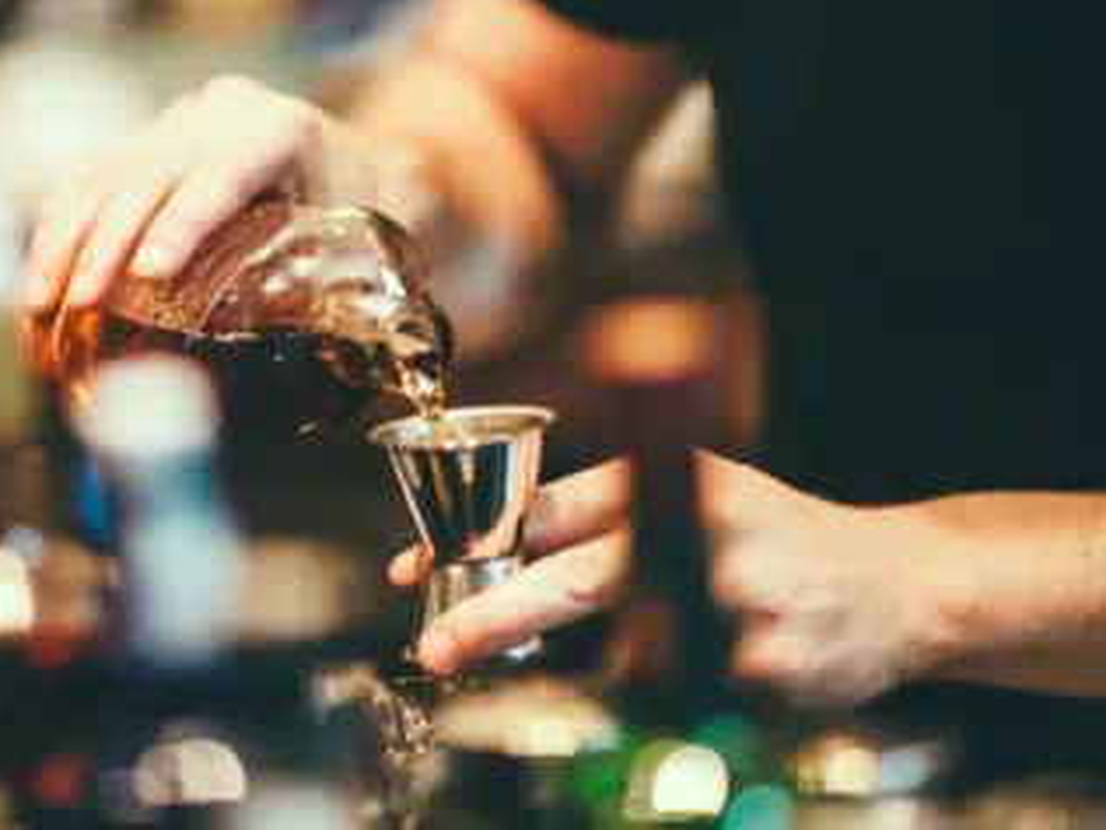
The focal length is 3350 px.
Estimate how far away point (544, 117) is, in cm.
119.5
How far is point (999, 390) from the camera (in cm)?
112.3
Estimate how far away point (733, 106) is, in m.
1.20
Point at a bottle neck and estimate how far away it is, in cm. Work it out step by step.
Position in the image: (670, 558)
Edges: (659, 383), (680, 723)
Size in the image = √((680 - 659)² + (723 - 383)²) = 341 px
True size ≈ 8.5 cm
Distance = focal length · true size / size in the image = 3350 · 8.5 / 341 = 83.5 cm
